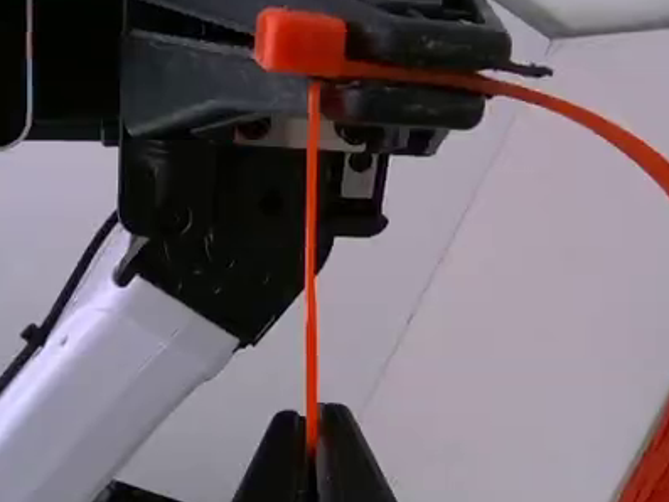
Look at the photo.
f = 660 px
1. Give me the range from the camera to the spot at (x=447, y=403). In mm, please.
780 millimeters
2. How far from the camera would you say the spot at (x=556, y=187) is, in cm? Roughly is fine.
76 centimeters
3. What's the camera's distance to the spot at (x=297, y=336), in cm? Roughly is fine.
87 centimeters
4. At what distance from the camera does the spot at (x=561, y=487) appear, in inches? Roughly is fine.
24 inches
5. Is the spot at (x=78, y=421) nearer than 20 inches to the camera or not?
yes
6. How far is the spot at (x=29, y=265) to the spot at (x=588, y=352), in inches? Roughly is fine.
23 inches
